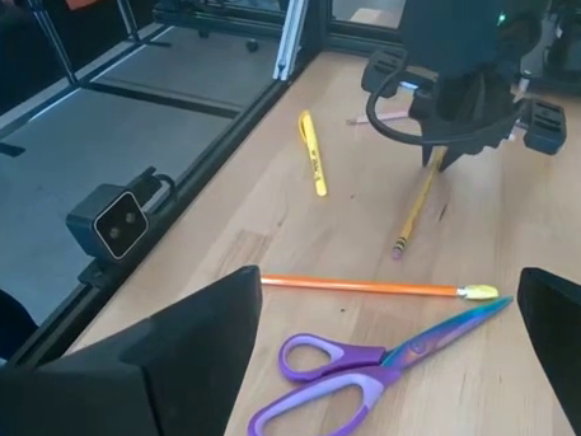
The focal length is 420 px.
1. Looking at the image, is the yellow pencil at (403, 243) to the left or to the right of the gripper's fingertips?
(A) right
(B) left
(A) right
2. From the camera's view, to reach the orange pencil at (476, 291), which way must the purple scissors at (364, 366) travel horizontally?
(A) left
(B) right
(B) right
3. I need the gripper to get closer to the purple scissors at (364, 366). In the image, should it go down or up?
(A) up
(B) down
(B) down
